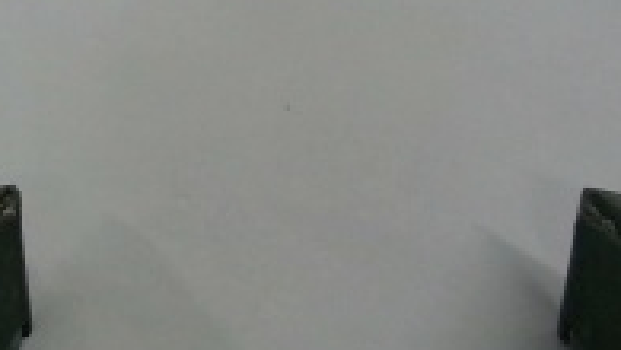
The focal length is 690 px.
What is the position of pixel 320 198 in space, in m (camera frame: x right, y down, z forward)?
(0.001, 0.004, 0.121)

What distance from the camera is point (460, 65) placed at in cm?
14.0

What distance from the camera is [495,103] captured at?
5.36 inches

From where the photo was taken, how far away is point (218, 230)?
0.12m

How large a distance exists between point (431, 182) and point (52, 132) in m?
0.07

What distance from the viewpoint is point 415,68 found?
0.453 ft

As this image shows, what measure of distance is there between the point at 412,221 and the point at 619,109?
0.05m

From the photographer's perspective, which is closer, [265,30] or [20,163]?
[20,163]

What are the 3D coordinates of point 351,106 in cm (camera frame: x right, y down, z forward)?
(0.7, -1.3, 13.2)

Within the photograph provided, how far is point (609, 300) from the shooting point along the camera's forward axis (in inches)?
3.44

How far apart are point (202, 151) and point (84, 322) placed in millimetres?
36

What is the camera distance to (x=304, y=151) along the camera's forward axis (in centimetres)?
12.5

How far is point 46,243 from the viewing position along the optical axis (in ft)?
0.36

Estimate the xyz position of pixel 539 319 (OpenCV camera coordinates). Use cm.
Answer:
(3.7, 2.3, 11.5)

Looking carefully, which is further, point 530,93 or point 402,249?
point 530,93

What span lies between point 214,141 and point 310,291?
1.27 inches

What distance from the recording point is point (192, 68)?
13.1 centimetres

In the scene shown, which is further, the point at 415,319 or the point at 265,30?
the point at 265,30

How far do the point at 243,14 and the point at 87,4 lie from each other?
3.2 cm

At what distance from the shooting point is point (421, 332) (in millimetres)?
113
